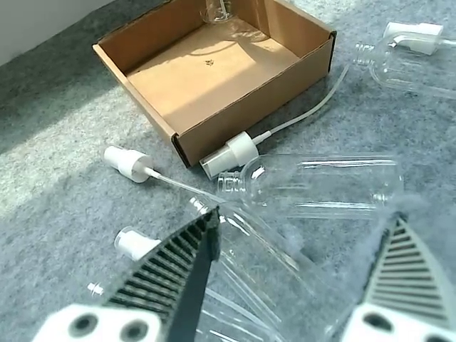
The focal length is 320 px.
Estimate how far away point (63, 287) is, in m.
0.22
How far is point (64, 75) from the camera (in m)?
0.35
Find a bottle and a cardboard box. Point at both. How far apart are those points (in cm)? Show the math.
Bottle: at (290, 185), depth ≈ 23.4 cm
Cardboard box: at (204, 81), depth ≈ 30.4 cm
Offset in the image plane ≈ 11.6 cm
Depth offset = 30.4 − 23.4 = 7.0 cm
Total distance = √(offset in the image plane² + depth offset²) = √(11.6² + 7.0²) = 13.5 cm
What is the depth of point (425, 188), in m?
0.22
